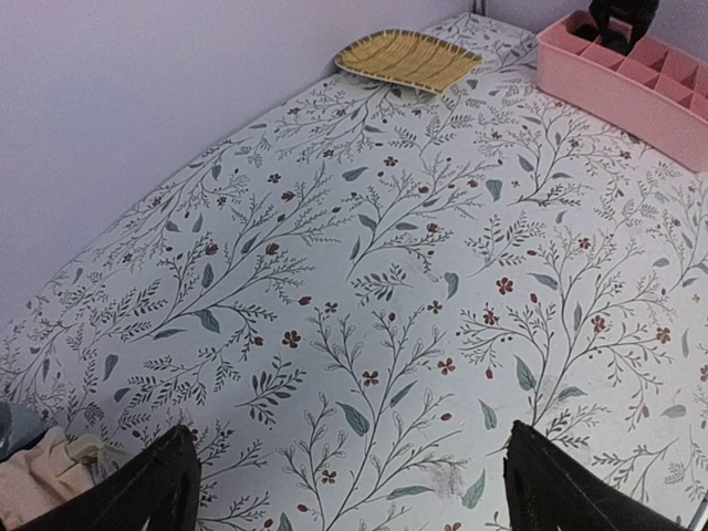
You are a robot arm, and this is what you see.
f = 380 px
more distant of the surface at <589, 172> / the surface at <350, 99>: surface at <350, 99>
the surface at <547, 399> camera range (inches): 10.2
the surface at <84, 396> camera range (inches): 12.6
the surface at <87, 51> observed depth (inches): 12.4
the surface at <185, 332> camera distance (inches): 13.7
point-to-point distance the surface at <84, 396>–the surface at <350, 99> (inches): 20.5
the surface at <87, 51> to the surface at <547, 399> dist (inches): 22.8
